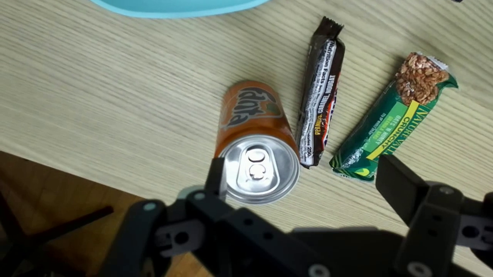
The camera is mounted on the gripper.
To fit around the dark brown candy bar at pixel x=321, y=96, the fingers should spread 1.1 in.
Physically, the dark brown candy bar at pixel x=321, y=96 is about 5.1 in in length.
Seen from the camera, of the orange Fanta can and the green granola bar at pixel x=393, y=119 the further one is the green granola bar.
